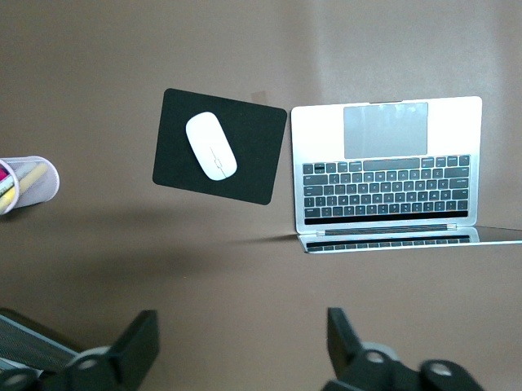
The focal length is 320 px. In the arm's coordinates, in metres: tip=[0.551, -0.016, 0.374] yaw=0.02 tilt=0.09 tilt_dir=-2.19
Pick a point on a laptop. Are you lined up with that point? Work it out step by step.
Laptop: at (387, 170)
Spot straight below the gripper: (269, 200)
Offset right in the picture: about 0.194 m
Offset up in the picture: about 0.047 m
Picture right, in the arm's axes = (cos(yaw), sin(yaw)) = (cos(0.02), sin(0.02)) = (1.000, 0.020)
Picture up, in the arm's axes = (-sin(yaw), cos(yaw)) = (-0.020, 1.000)
Move = offset right * picture right + offset up * picture up = 0.194 * (1.000, 0.020) + 0.047 * (-0.020, 1.000) = (0.193, 0.051) m
Target = tip + move = (0.551, -0.016) + (0.193, 0.051) = (0.744, 0.035) m
Distance to move = sqrt(0.193^2 + 0.051^2) = 0.200 m
Lined up (within 0.02 m)? 0.200 >= 0.02, so no
